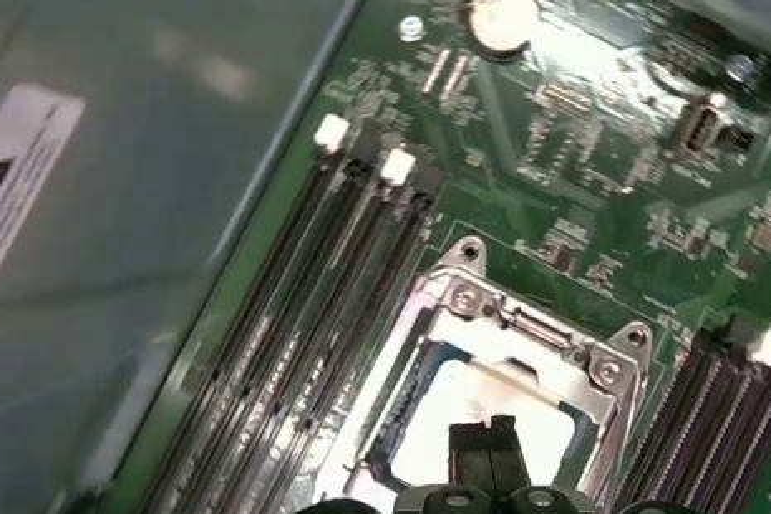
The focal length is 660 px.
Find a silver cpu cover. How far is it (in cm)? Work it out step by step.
Pixel: (471, 353)
Endpoints: (378, 358), (617, 477)
Size in pixels = sqrt((617 - 378)^2 + (477 - 358)^2) = 267 px
True size ≈ 7.8 cm
Depth = focal length * true size / size in pixels = 660 * 7.8 / 267 = 19.3 cm
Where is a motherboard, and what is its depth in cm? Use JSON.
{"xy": [559, 208], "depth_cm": 19.8}
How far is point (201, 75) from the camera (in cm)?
12.8
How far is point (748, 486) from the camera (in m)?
0.188
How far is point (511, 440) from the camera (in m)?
0.139
